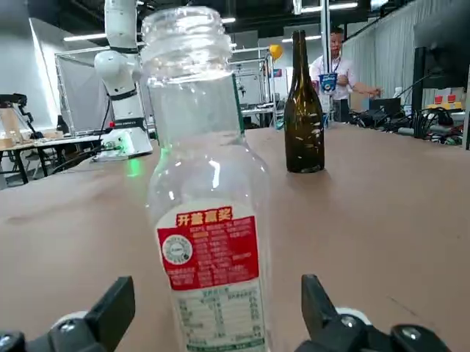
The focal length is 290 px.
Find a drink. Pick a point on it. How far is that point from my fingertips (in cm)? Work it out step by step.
Where the fingertips would meet: pixel (220, 276), depth ~ 15.6 cm
Drink: pixel (302, 111), depth ~ 59.5 cm
Forward = object depth - fingertip depth = 59.5 - 15.6 = 43.9 cm
Right of the fingertips ~ 14.9 cm
Down from the fingertips ~ -19.2 cm
Total distance = sqrt(forward**2 + right**2 + down**2) = sqrt(43.9**2 + 14.9**2 + (-19.2)**2) = 50.2 cm
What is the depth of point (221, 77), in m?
0.120
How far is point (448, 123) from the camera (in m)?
0.945
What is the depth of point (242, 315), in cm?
12.7
